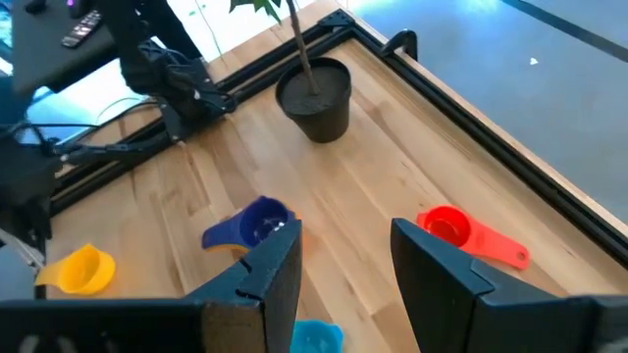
Which way, up or down in the wrist camera picture, should the jaws move so they point straight at the pink cup at (x=470, y=235)?
A: up B: down
B
How far do the fingertips need to slide left or right to match up with the pink cup at (x=470, y=235)?
A: 17.4 cm left B: 17.4 cm right
B
Along the gripper's pointing direction, how far is the fingertip plane from the pink cup at (x=470, y=235)?
A: 13.9 cm B: 76.1 cm C: 24.6 cm D: 43.2 cm
C
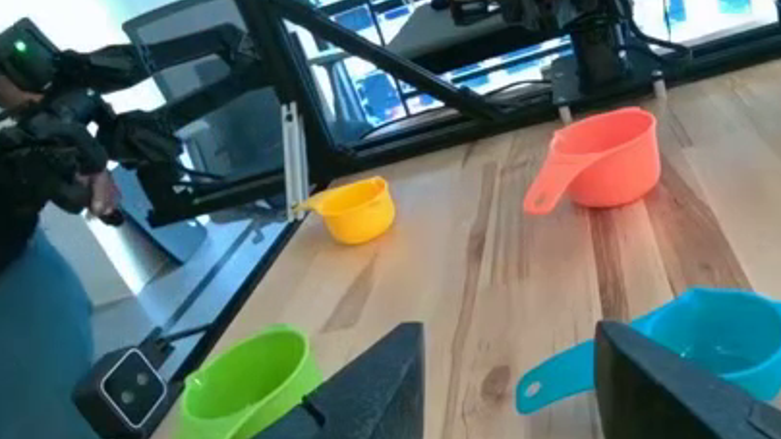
How far do the fingertips need to slide left or right to match up with the teal cup at (x=716, y=341)?
A: 11.8 cm right B: 11.8 cm left
A
Along the gripper's pointing direction, how far is the fingertip plane from the teal cup at (x=716, y=341)?
A: 11.0 cm B: 18.1 cm C: 6.7 cm
B
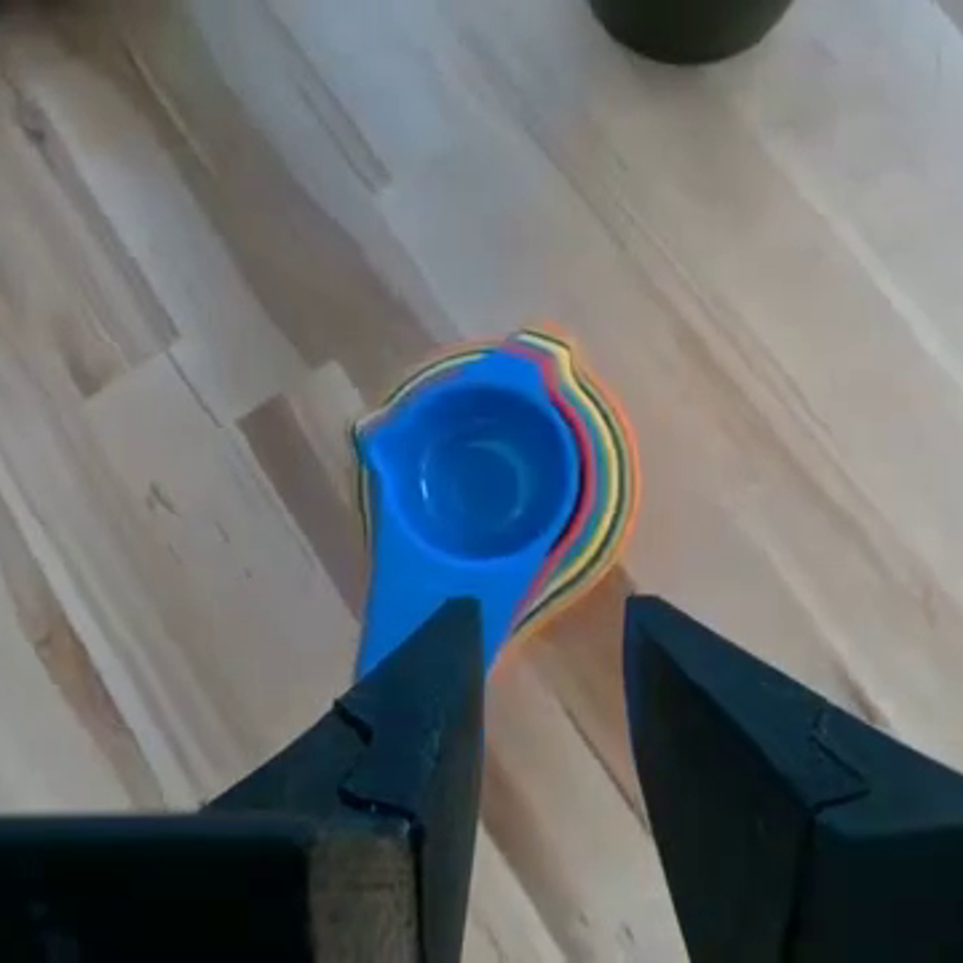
How far do the fingertips need to slide left or right to match up with the blue cup at (x=477, y=482)?
1.2 cm left
Along the gripper's pointing direction, how far is the fingertip plane from the blue cup at (x=477, y=482)?
A: 23.7 cm B: 13.9 cm
B
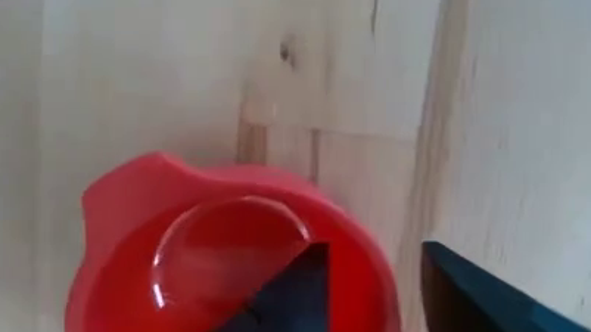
How far do the fingertips need to slide left or right to match up with the pink cup at (x=226, y=284)?
A: 3.6 cm right B: 3.6 cm left
B
